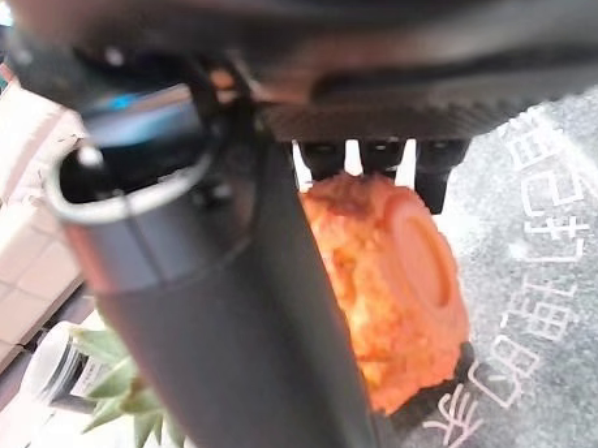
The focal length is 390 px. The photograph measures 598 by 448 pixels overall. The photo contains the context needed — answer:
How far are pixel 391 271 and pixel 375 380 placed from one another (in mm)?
30

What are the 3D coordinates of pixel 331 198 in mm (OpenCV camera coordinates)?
(9, -7, 111)

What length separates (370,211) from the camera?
0.106 metres

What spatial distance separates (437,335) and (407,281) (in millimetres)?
21

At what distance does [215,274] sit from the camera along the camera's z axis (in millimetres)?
45

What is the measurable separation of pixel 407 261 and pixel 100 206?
0.082 m

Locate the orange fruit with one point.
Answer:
[388, 289]

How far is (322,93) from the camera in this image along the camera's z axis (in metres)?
0.049

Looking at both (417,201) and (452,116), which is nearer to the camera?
(452,116)

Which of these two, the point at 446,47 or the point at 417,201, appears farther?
the point at 417,201

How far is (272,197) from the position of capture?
5.1 centimetres

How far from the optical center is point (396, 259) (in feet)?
0.345

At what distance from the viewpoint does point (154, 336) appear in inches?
1.89

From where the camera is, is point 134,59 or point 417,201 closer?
point 134,59

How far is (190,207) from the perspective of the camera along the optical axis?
0.143 feet

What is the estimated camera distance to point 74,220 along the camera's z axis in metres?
0.045

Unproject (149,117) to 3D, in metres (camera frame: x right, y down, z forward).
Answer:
(-0.017, -0.012, 0.048)
